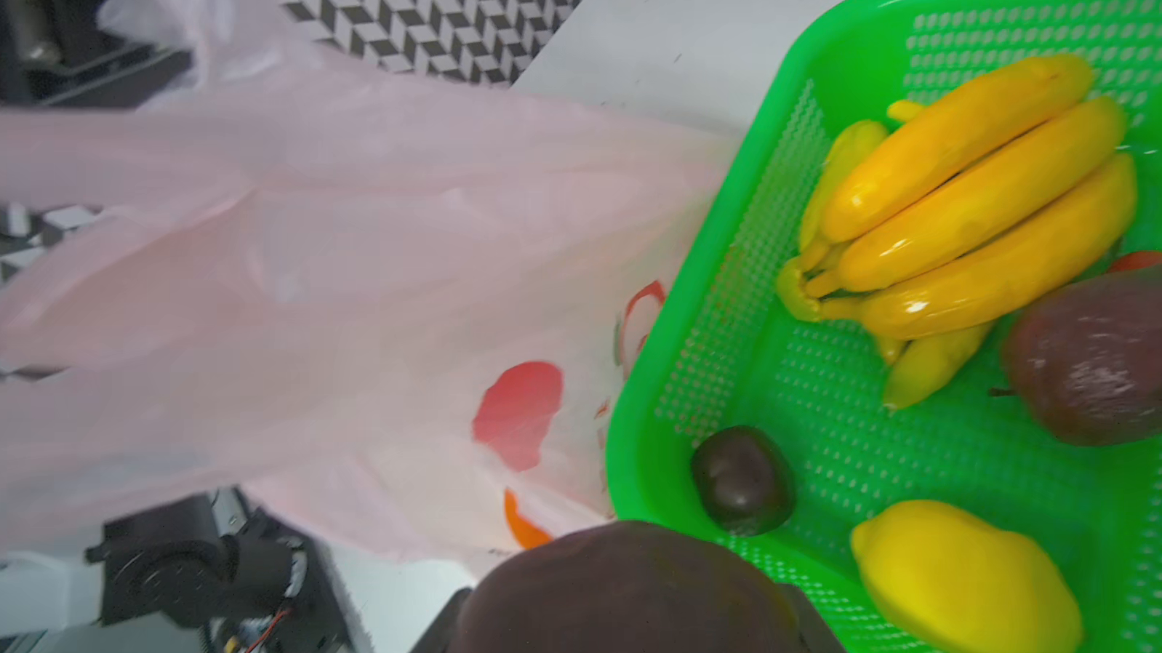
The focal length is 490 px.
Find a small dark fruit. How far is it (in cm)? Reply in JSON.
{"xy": [744, 481], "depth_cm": 27.3}
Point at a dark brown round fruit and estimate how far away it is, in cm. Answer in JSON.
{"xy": [630, 638], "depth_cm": 6.6}
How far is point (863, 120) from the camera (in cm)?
36.6
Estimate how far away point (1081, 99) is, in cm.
24.8
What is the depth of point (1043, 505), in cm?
24.7
